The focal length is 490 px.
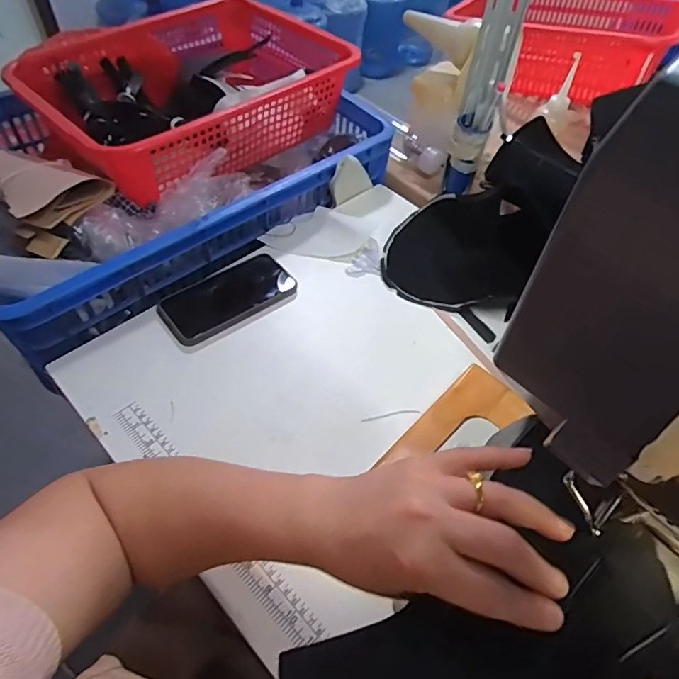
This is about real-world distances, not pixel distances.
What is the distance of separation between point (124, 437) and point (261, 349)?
0.165 meters

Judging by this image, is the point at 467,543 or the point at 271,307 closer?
the point at 467,543

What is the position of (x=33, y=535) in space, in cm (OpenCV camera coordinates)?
(-18.3, 11.8, 29.1)

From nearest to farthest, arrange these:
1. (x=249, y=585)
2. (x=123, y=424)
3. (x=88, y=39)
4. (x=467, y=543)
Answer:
(x=467, y=543) < (x=249, y=585) < (x=123, y=424) < (x=88, y=39)

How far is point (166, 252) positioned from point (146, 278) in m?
0.049

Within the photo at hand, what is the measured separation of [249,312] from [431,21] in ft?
1.883

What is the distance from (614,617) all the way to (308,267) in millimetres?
487

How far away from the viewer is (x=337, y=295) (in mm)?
609

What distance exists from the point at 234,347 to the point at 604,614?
1.350 ft

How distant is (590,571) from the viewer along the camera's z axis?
0.254 meters

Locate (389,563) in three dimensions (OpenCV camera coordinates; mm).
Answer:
(25, 110, 238)

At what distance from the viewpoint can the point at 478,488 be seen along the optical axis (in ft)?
0.827

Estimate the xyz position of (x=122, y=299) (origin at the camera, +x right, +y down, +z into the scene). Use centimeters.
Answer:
(-26.0, -4.8, 58.3)

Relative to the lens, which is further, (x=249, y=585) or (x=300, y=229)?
(x=300, y=229)

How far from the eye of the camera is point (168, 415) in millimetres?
488

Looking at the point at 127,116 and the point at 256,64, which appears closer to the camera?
the point at 127,116

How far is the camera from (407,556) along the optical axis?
0.230m

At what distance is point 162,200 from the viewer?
0.619m

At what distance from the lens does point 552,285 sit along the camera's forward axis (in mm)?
138

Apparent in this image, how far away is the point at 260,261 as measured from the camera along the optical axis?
624mm

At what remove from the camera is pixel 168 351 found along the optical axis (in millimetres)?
524

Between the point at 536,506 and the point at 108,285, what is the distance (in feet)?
1.572

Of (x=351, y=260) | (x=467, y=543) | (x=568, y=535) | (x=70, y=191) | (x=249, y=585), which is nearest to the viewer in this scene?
(x=467, y=543)
